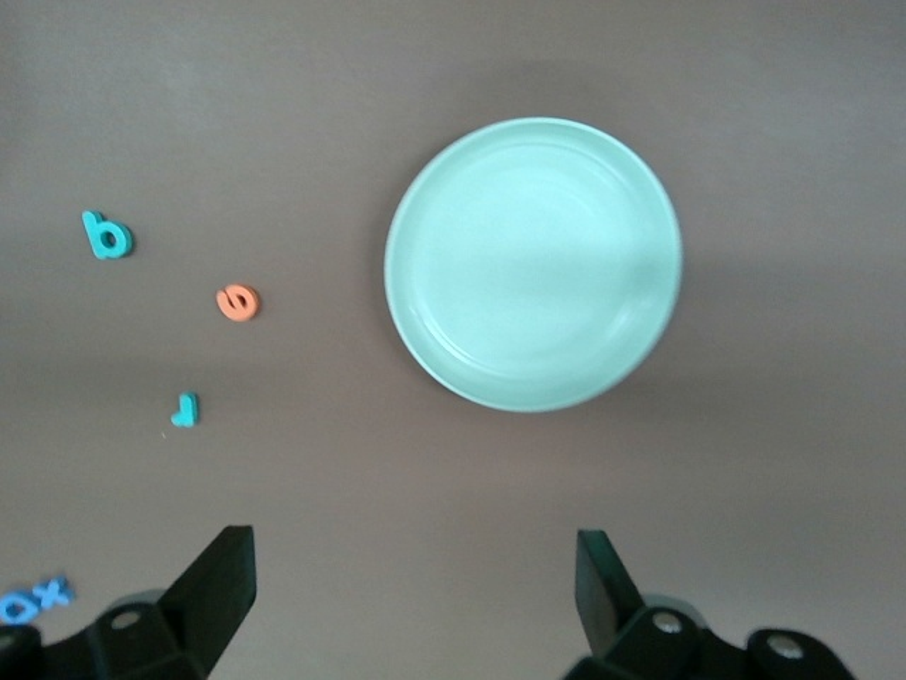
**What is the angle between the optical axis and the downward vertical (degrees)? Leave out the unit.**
17

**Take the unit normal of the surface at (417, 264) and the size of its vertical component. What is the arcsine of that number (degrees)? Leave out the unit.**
67

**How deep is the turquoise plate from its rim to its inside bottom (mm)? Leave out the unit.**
20

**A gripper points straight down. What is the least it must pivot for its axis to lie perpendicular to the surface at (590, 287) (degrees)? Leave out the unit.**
2

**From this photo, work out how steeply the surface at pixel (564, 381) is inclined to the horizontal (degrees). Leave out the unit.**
28

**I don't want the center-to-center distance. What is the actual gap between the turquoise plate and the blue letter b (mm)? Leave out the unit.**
179

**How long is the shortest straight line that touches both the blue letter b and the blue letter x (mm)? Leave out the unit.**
287

